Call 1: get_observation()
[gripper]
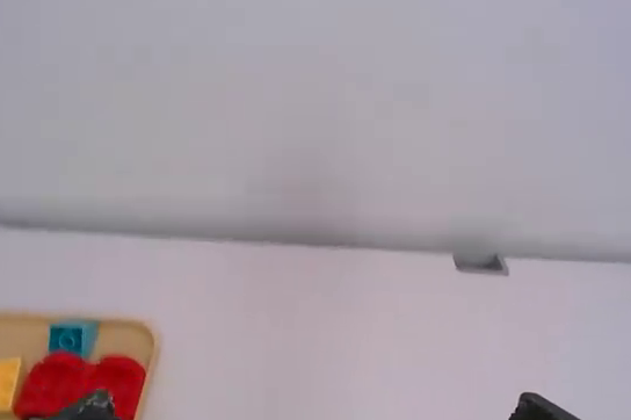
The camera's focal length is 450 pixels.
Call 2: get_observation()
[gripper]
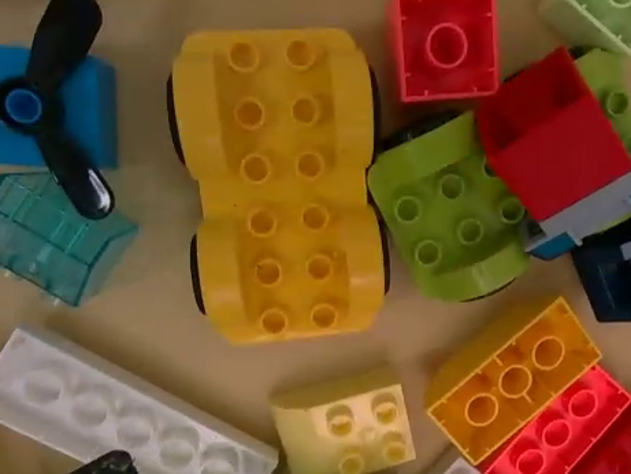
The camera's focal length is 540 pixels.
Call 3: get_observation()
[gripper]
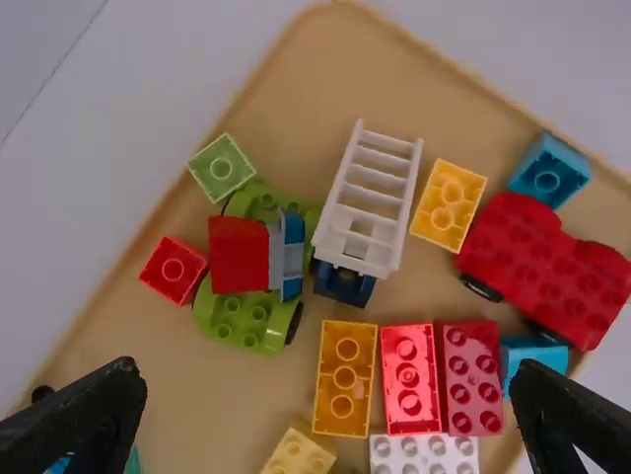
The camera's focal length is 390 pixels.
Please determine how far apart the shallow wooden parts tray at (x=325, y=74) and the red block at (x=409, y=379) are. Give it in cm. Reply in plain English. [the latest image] From the shallow wooden parts tray at (x=325, y=74) to the red block at (x=409, y=379) it is 20.2 cm.
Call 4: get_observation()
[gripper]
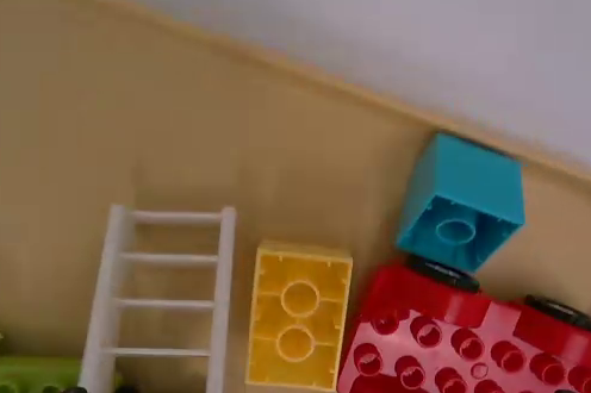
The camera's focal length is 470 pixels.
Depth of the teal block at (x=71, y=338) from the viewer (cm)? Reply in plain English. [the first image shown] The teal block at (x=71, y=338) appears at a camera distance of 41.0 cm.
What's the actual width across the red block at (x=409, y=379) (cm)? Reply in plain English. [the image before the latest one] The breadth of the red block at (x=409, y=379) is about 3.2 cm.
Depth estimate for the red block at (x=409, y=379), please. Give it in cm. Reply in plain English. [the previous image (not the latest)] Measured from the camera, the red block at (x=409, y=379) is 23.0 cm away.
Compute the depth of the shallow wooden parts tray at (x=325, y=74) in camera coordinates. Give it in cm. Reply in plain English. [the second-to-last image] Seen from the camera, the shallow wooden parts tray at (x=325, y=74) lies at a depth of 25.6 cm.
